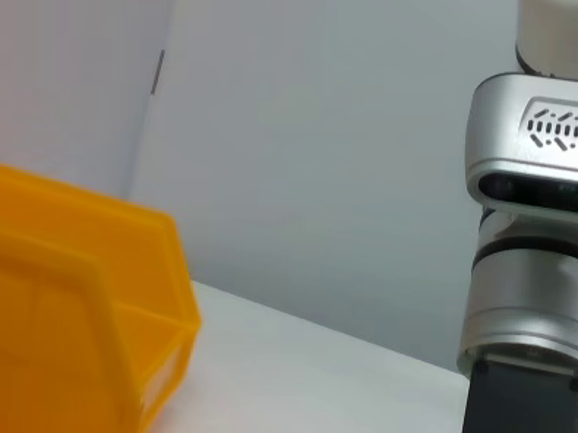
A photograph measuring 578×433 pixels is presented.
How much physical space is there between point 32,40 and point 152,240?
223 mm

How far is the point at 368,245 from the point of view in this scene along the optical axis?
899mm

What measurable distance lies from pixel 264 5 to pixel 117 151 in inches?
7.78

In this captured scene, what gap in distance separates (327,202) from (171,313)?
0.372 metres

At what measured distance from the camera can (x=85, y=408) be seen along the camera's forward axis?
0.428 meters

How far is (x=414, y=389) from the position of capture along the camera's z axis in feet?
2.380

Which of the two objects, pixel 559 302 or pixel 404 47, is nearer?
pixel 559 302

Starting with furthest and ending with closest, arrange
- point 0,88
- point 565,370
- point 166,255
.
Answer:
point 0,88 → point 166,255 → point 565,370

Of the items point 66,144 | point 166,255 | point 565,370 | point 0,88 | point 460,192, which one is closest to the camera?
point 565,370

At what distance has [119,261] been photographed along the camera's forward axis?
0.543 m

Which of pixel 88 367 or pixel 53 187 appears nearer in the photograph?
pixel 88 367

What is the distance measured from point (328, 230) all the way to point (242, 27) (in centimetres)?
21.5

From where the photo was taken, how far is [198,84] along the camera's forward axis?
0.885 metres

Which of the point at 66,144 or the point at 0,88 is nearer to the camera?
the point at 0,88

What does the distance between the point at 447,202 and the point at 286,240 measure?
16.7 centimetres

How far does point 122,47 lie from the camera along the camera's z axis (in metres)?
0.808

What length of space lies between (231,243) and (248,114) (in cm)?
13.2

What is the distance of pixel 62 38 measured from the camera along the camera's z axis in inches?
27.97

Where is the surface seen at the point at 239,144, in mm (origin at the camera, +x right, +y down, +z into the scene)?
(-49, -72, 892)

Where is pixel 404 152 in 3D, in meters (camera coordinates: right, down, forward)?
(0.114, -0.063, 0.878)

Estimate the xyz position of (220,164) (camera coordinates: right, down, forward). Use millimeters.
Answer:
(-68, -52, 898)

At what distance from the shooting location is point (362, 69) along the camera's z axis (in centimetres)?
86.7

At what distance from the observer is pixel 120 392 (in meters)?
0.422
